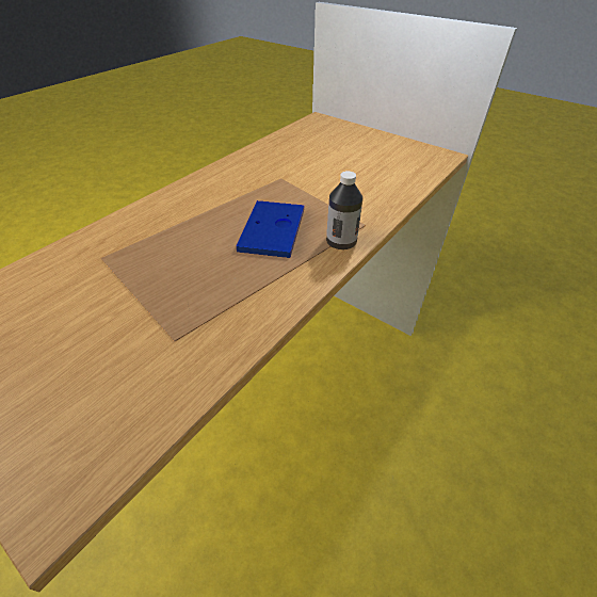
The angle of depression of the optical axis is 46°.
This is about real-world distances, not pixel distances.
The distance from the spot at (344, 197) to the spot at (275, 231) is 18 cm.
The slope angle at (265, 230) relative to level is 0°.
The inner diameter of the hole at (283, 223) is 4 cm.
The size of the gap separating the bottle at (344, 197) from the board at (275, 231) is 7 cm.
